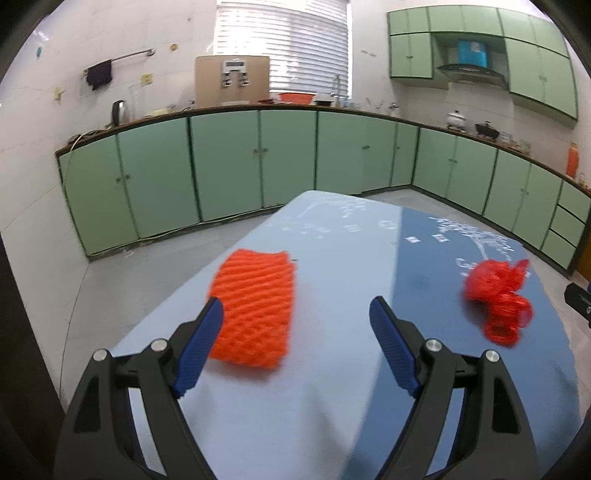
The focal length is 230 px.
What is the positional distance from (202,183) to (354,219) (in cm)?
117.6

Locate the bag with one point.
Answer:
[497,297]

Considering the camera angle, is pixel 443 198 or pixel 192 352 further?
pixel 443 198

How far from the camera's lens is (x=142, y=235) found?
1.217 meters

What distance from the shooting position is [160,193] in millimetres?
1174

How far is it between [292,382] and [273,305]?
0.215 ft

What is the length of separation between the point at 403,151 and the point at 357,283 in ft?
7.612

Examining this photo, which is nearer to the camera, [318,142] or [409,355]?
[409,355]

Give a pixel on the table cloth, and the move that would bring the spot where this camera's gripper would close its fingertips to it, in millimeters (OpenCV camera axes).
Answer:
(332, 388), offset (28, 79, 20)

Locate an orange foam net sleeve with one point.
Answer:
(255, 307)

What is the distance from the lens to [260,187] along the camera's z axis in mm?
1510

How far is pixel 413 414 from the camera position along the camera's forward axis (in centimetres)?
4.2

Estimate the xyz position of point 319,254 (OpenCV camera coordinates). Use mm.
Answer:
(30, 16, 311)

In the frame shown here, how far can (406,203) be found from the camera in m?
1.976

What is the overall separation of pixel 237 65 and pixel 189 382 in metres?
1.751

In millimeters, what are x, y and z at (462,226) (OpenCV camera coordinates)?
(349, -34, 389)

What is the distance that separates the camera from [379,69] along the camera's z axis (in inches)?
80.05

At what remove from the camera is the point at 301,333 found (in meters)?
0.200

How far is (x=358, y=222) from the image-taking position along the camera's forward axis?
1.295 feet

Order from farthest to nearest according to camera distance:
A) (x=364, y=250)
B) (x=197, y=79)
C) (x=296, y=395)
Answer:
1. (x=197, y=79)
2. (x=364, y=250)
3. (x=296, y=395)
